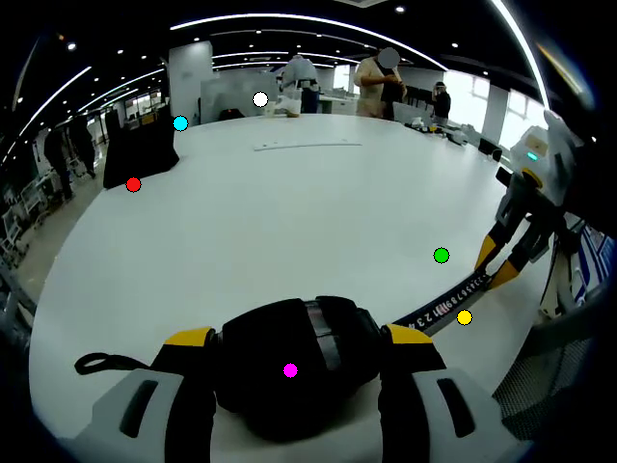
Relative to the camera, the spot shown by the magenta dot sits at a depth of 5.4 centimeters.
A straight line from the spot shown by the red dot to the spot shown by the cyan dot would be 467.4 centimeters long.
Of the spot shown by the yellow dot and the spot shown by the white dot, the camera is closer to the spot shown by the yellow dot.
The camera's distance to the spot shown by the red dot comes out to 34.0 centimeters.
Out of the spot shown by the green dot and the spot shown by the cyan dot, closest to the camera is the spot shown by the green dot.
